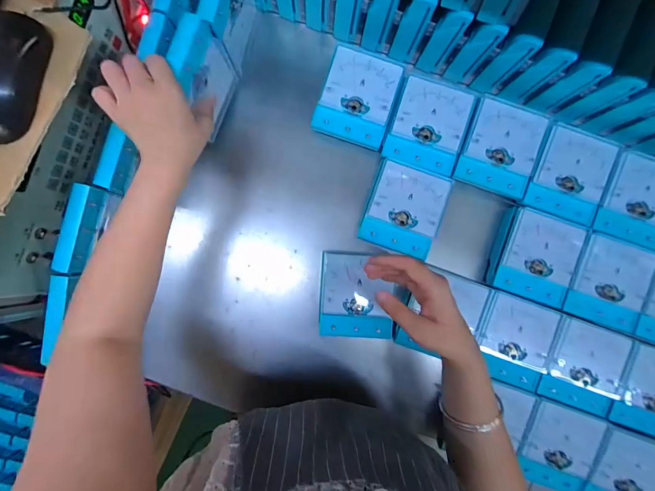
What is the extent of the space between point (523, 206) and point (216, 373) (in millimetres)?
480

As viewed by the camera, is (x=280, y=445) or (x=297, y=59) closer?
(x=280, y=445)

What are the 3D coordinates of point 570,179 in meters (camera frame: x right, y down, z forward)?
(0.320, -0.088, 0.453)

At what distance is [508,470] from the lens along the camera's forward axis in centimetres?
33.1

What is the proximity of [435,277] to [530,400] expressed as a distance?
0.891 ft

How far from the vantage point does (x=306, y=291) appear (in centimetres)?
47.0

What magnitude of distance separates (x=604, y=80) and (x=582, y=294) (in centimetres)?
26.1

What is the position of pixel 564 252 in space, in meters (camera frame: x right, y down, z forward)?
(0.315, 0.009, 0.454)

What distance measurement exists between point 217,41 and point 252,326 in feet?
1.19

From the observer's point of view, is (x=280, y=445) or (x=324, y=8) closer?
(x=280, y=445)

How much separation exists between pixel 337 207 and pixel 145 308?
0.895 feet

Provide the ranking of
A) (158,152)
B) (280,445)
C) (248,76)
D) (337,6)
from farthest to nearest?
(248,76) > (337,6) > (158,152) > (280,445)

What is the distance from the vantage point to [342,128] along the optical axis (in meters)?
0.45

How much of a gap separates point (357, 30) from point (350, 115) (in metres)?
0.12

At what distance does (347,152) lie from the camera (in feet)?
1.54

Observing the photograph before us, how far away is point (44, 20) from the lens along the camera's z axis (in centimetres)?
29.9

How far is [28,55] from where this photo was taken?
286 mm

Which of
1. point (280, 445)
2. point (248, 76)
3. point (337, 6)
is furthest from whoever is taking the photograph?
point (248, 76)

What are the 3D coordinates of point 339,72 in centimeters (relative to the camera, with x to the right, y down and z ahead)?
(1.5, -22.8, 44.7)

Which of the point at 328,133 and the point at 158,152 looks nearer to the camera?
the point at 158,152

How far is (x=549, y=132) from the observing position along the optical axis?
1.485ft

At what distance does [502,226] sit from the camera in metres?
0.48

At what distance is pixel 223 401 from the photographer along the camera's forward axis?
1.494 feet
